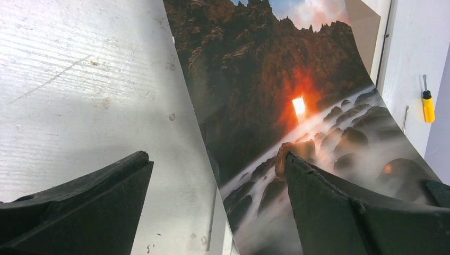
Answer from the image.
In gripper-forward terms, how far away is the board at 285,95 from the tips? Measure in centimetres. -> Roughly 11.9 centimetres
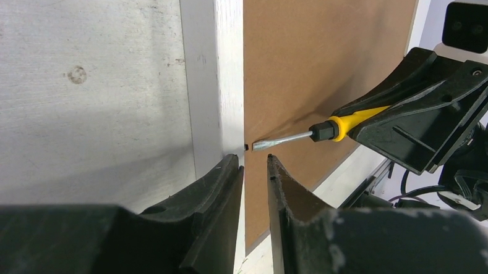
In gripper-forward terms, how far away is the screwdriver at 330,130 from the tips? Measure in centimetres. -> Roughly 4.8 centimetres
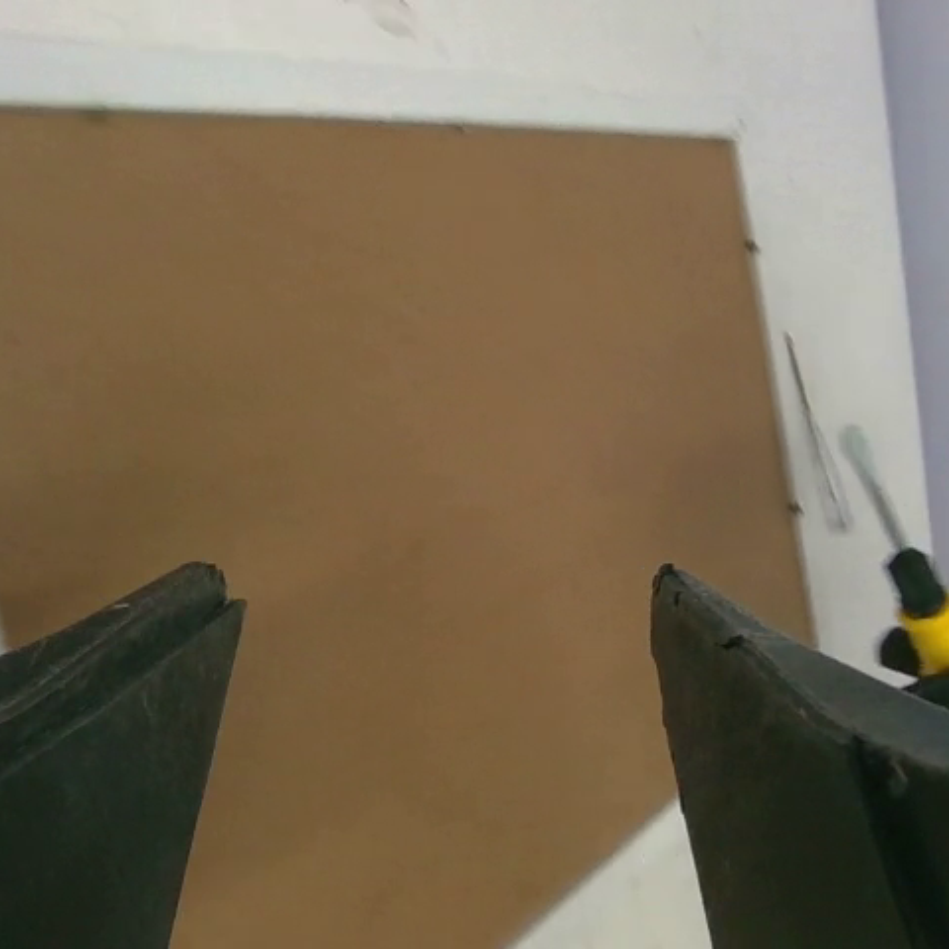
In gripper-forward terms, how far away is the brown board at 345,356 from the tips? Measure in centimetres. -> Roughly 13.4 centimetres
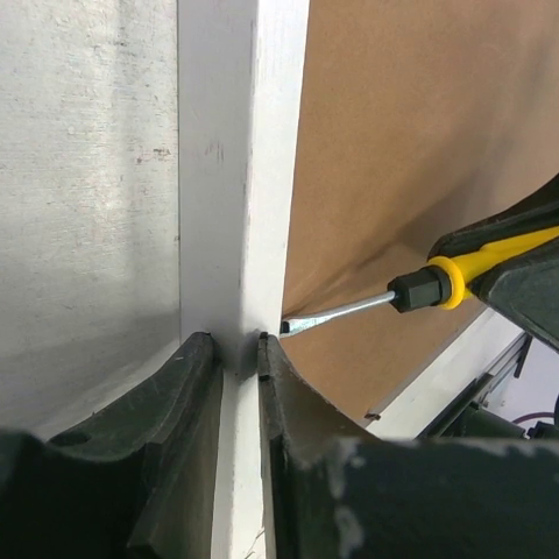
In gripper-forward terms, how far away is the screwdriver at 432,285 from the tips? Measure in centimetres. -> Roughly 3.7 centimetres
